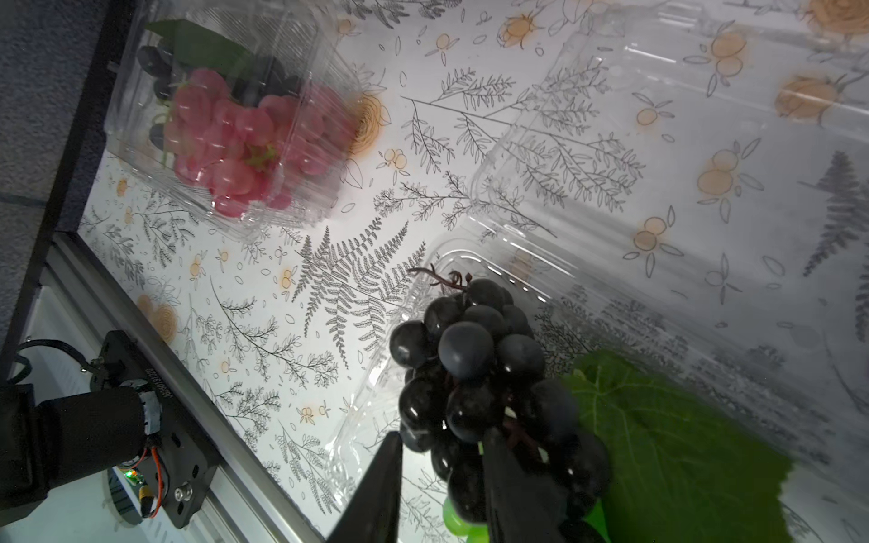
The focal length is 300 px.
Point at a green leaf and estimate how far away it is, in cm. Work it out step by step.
Pixel: (200, 48)
Edges: (191, 66), (207, 28)
Apparent size = sqrt((207 - 191)**2 + (66 - 28)**2) = 41 px
Physical size ~ 2.7 cm
Depth = focal length * physical size / apparent size = 300 * 2.7 / 41 = 19.8 cm
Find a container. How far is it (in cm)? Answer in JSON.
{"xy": [231, 121], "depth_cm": 17.1}
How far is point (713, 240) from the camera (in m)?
0.139
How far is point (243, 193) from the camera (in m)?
0.169
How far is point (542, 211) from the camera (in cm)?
16.8
